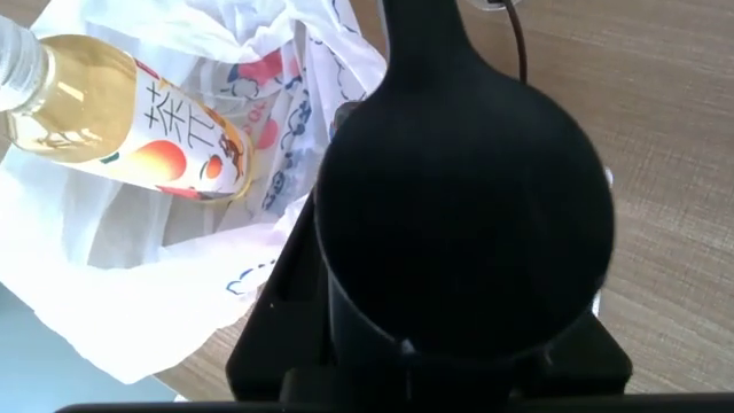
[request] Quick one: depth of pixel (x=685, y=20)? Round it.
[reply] about 10 inches
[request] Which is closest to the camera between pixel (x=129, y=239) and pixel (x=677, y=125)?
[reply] pixel (x=677, y=125)
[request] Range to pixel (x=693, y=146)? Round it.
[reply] about 10 inches
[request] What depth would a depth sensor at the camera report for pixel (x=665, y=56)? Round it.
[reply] about 10 inches
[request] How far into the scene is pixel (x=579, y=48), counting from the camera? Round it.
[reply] about 11 inches
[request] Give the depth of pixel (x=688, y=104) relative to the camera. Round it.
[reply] about 10 inches
